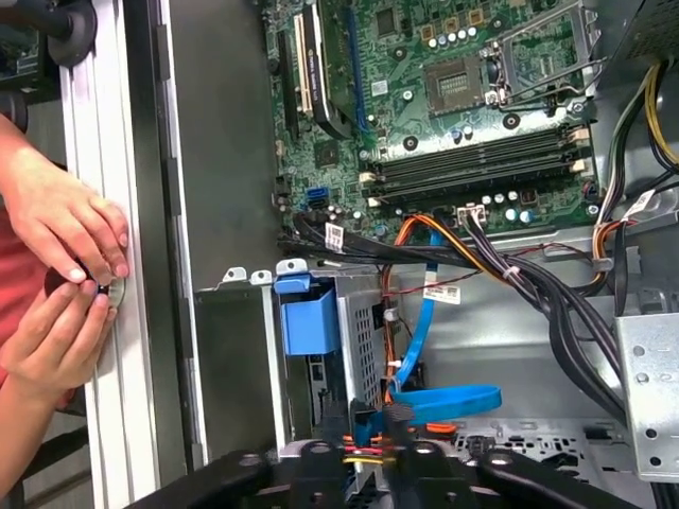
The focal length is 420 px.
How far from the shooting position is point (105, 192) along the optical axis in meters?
0.483

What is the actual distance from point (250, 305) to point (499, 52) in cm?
26.2

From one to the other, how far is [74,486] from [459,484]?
153.1cm

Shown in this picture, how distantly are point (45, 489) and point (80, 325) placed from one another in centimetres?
120.2

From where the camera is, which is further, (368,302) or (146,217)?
(368,302)

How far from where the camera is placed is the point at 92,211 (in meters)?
0.442

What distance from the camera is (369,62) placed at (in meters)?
0.351

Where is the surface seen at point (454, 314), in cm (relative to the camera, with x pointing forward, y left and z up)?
(33.7, -9.4, -4.4)

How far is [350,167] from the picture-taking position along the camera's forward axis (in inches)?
13.88

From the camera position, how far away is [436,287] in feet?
0.923

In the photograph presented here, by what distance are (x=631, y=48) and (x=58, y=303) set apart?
507 millimetres

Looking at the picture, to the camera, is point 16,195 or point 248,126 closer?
point 248,126

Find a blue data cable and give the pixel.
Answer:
[446,403]

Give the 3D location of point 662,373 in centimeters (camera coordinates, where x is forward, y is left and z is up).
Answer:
(15.2, -11.9, -4.2)

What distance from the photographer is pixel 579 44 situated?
27.7cm

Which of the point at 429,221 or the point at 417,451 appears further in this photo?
the point at 429,221

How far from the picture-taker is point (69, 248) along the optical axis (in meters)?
0.426

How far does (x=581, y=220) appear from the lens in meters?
0.291
